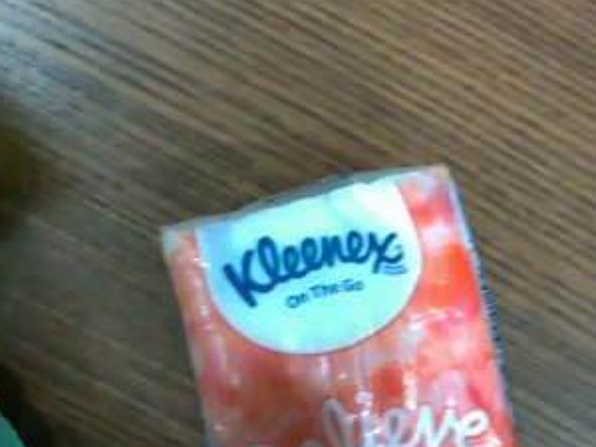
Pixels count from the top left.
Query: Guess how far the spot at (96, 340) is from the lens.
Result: ~5.1 inches
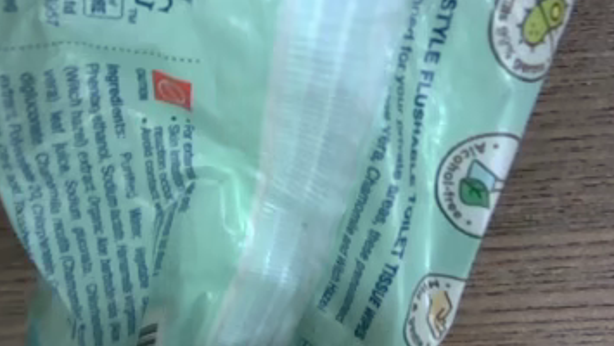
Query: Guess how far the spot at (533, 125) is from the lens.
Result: ~4.2 inches
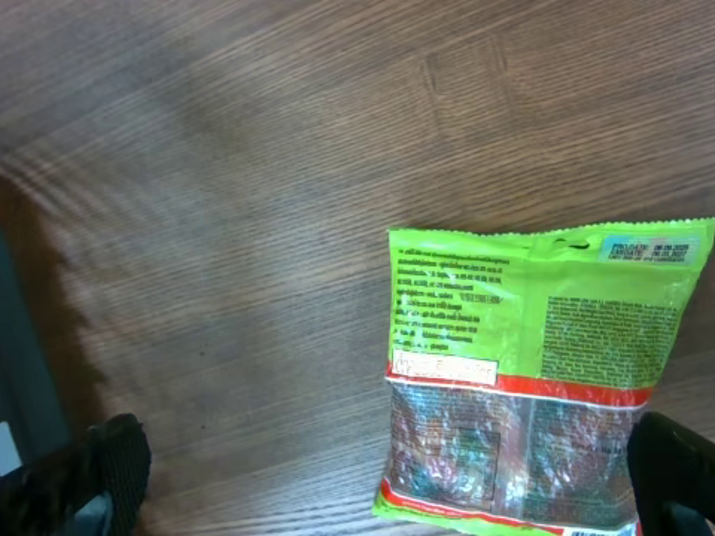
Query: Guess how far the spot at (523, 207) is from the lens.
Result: ~9.4 inches
